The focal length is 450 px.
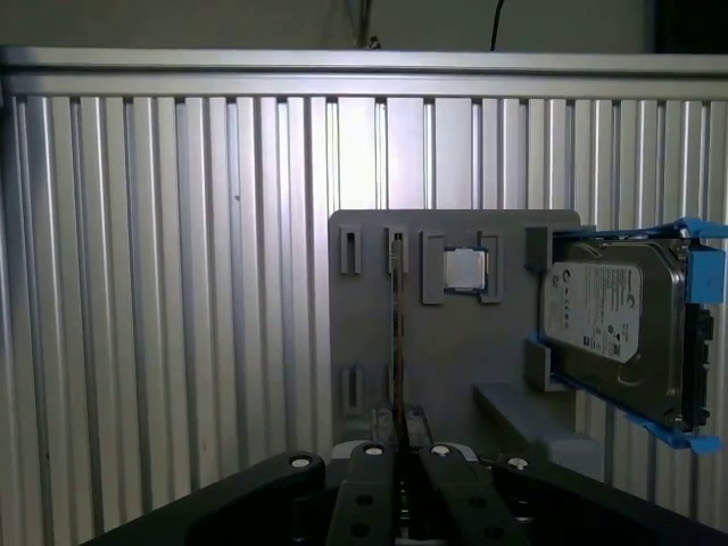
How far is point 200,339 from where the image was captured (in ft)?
1.189

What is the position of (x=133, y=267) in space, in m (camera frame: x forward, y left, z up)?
(0.356, 0.184, 0.008)

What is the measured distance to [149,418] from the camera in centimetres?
36.3

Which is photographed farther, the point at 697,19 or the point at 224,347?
the point at 697,19

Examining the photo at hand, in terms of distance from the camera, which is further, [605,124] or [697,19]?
[697,19]

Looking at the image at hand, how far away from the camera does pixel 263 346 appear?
0.367 metres

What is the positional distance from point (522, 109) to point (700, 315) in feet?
0.716

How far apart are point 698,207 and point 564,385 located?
203 mm

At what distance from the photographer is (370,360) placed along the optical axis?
36.4cm

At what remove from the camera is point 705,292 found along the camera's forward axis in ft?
0.716

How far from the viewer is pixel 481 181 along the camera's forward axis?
0.368m

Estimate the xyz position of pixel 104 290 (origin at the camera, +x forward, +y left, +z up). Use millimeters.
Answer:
(355, 208, -10)

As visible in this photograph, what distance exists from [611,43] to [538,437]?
122.4 cm

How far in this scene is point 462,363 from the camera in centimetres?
36.8

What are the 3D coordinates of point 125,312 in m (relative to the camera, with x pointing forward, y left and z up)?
(0.357, 0.192, -0.027)

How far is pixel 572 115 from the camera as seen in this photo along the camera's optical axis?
372 mm

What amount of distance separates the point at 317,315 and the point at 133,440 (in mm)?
182

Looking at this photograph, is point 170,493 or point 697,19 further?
point 697,19

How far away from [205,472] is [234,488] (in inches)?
12.38

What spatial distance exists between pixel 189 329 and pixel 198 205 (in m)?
0.100

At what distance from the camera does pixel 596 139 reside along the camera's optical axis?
1.223ft
